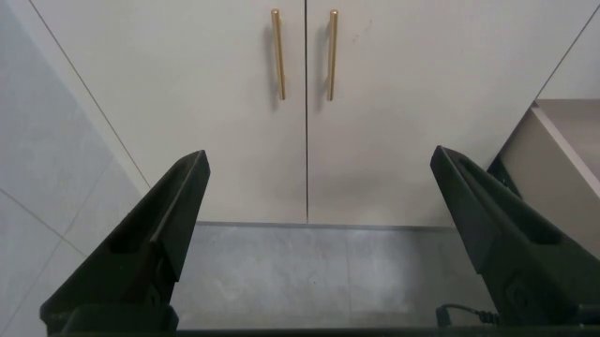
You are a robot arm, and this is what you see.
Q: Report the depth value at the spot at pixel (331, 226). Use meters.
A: Maybe 0.954 m.
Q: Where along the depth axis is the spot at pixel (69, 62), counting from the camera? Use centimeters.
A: Close to 50.8 cm.
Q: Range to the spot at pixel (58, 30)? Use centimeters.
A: 46.6 cm.
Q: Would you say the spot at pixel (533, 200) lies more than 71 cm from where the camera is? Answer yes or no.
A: No.
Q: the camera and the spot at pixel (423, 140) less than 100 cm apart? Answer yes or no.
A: Yes.
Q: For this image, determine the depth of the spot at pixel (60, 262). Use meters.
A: About 0.541 m.
